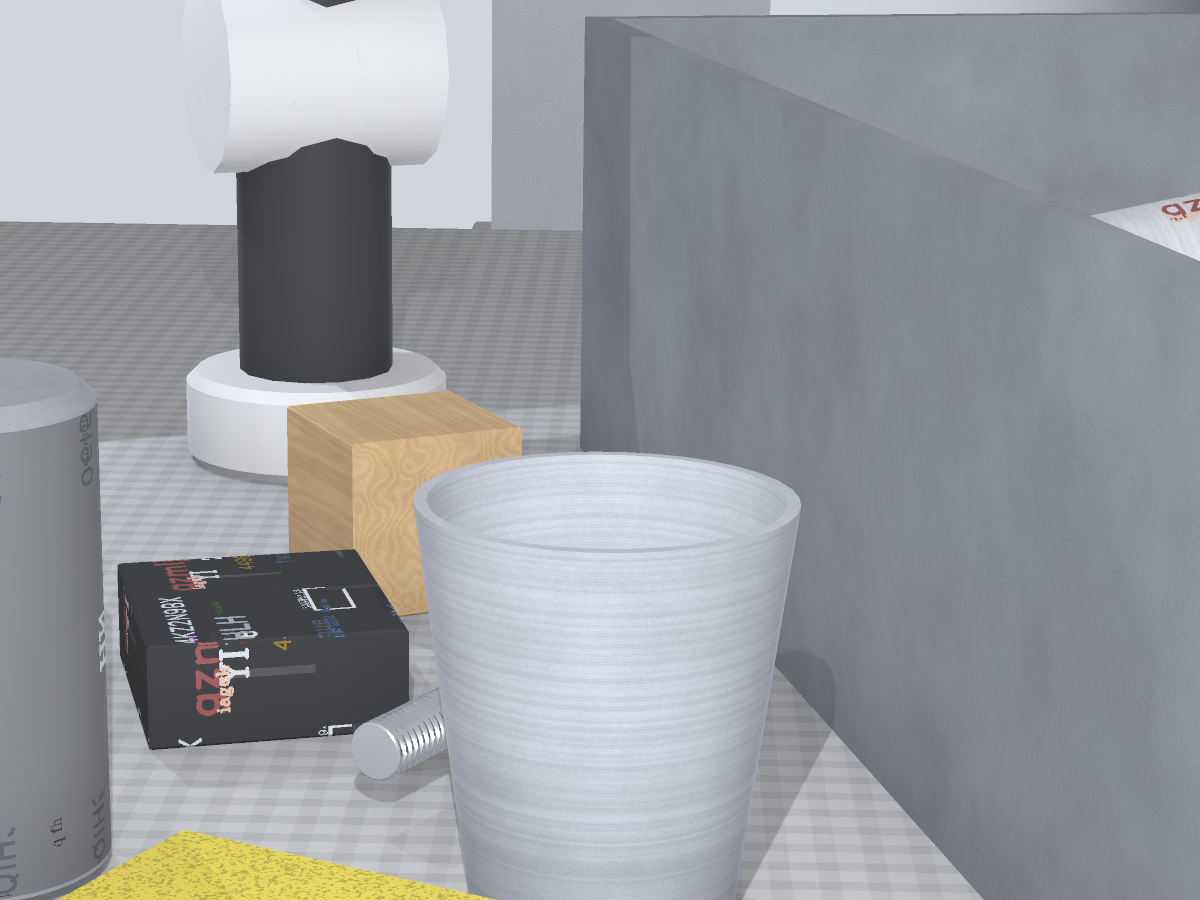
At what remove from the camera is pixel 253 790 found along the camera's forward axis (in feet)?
2.406

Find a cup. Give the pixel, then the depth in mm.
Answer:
[604,666], 604 mm

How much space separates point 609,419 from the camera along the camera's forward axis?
3.439 feet

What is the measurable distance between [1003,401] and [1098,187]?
494mm

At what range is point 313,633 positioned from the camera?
2.518 ft

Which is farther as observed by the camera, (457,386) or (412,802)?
(457,386)

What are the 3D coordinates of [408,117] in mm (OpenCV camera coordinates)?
(-71, -124, 1032)

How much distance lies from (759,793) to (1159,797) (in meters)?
0.186

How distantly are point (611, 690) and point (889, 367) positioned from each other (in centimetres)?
15.6

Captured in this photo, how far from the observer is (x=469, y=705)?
2.045ft

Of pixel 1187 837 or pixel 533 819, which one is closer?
pixel 1187 837

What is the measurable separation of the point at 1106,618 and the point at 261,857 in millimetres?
194

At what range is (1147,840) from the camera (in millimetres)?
572

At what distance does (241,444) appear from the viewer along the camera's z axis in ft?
3.412

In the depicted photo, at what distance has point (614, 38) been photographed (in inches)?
39.91

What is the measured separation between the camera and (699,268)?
90.8 centimetres

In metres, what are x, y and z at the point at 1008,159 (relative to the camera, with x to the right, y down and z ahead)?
(0.163, -0.116, 1.103)
